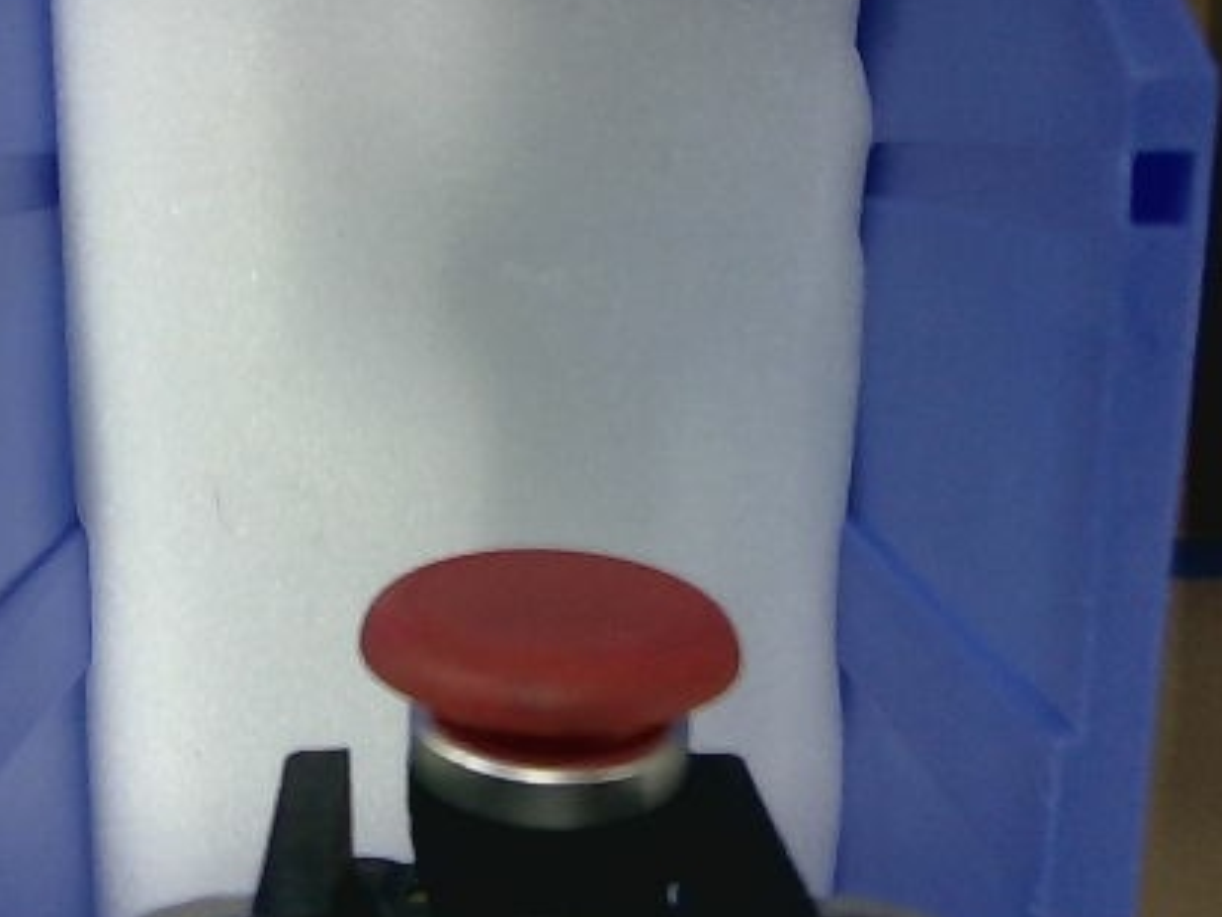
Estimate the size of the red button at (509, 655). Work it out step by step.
Actual span ≈ 3.8 cm
Edges: (363, 655), (737, 655)
Span in the image = 737 - 363 = 374 px
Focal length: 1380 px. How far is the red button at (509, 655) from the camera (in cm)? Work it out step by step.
Distance from the camera = focal length * actual span / span in the image = 1380 * 3.8 / 374 = 14.0 cm
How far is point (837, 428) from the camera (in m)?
0.301
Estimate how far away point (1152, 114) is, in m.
0.187
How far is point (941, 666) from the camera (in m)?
0.248
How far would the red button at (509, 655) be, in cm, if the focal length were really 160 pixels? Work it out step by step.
Distance from the camera = focal length * actual span / span in the image = 160 * 3.8 / 374 = 1.6 cm
